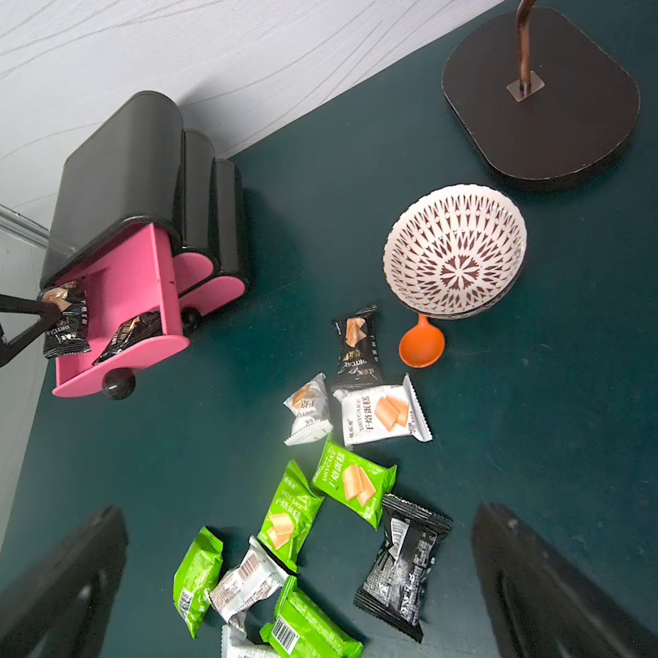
* **Aim at the black cookie packet @ (387, 597) image vertical direction:** down
* **range to the orange spoon from gripper tips:** 28.5 centimeters
* **the patterned bowl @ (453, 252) along-axis offset from the fingertips:** 28.3 centimeters
* **fingertips to the black cookie packet @ (387, 597) along approach axis:** 11.0 centimeters
